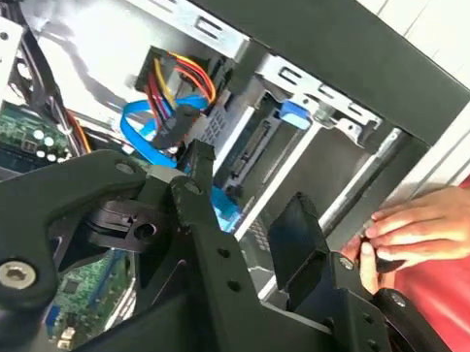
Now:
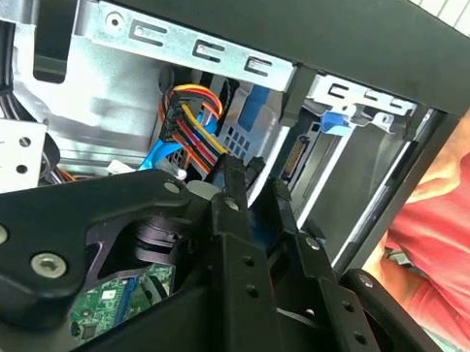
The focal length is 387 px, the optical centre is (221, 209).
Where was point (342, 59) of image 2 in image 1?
[291, 43]
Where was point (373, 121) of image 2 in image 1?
[338, 126]
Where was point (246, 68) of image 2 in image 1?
[196, 26]
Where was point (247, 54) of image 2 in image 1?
[196, 13]
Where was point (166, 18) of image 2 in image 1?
out of view
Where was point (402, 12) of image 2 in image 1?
[356, 15]
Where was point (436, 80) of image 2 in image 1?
[398, 95]
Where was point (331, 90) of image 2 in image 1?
[282, 73]
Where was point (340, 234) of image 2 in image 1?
hidden
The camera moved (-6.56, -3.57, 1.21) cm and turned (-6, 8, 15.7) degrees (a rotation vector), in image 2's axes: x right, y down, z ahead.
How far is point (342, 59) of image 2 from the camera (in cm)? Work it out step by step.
In image 1: (291, 43)
Lens distortion: small
With the camera's turn undone = (291, 43) rotated by (6, -8, -15.7) degrees = (184, -12)
Parallax in x = 184 - 342 = -158 px
Pixels from centre = 184 - 221 = -37 px
Depth = (focal length × move right - pixels from centre × move ahead) / parallax = (387 × (-6.56) - (-37) × 1.21) / (-158) = (-2538.72 - (-44.77)) / (-158) = -2493.95 / (-158) = 15.8 cm
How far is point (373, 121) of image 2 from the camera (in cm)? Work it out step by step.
In image 1: (338, 126)
Lens distortion: small
With the camera's turn undone = (338, 126) rotated by (6, -8, -15.7) degrees = (252, 64)
Parallax in x = 252 - 373 = -121 px
Pixels from centre = 252 - 221 = 31 px
Depth = (focal length × move right - pixels from centre × move ahead) / parallax = (387 × (-6.56) - 31 × 1.21) / (-121) = (-2538.72 - 37.51) / (-121) = -2576.23 / (-121) = 21.3 cm
